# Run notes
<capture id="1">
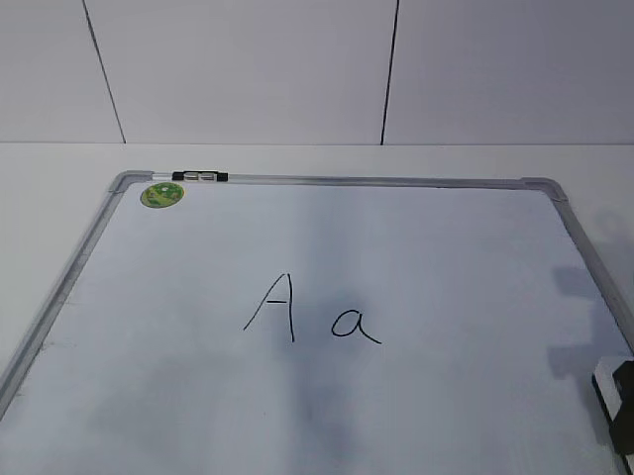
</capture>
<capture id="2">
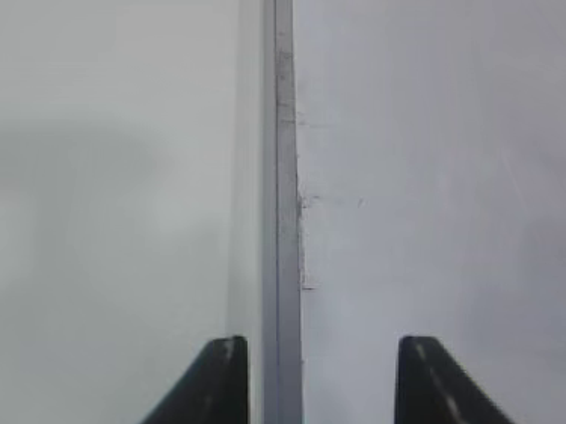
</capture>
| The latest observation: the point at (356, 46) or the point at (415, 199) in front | point at (415, 199) |
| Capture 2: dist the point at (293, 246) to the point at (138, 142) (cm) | 9.6 |
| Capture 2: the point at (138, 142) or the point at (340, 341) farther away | point at (138, 142) |
